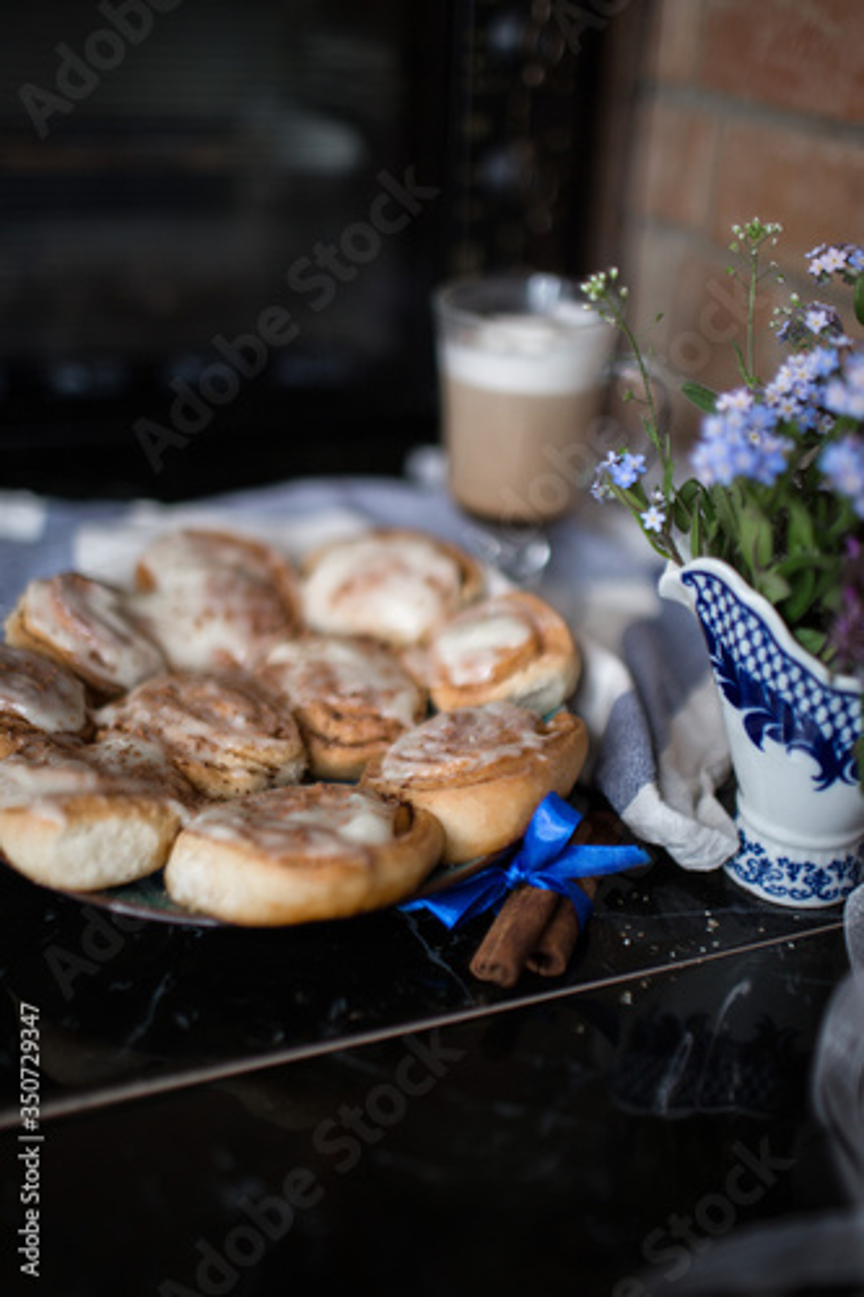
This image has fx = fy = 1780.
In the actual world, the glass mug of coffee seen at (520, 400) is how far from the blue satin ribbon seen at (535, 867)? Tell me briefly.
Just about 0.264 meters.
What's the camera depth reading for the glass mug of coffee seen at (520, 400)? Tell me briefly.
Somewhere near 0.786 meters.
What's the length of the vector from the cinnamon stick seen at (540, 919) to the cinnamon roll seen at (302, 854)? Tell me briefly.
Estimated: 0.084 meters.
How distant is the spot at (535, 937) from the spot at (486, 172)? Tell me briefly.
Looks like 0.458 meters.
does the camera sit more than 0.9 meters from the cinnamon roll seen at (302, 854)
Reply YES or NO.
NO
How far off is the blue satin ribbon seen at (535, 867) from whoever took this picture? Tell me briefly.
Roughly 0.596 meters.
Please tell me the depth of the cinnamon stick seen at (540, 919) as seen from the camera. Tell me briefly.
About 0.577 meters from the camera.
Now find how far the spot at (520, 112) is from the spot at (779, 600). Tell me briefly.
Straight line: 0.412 meters.
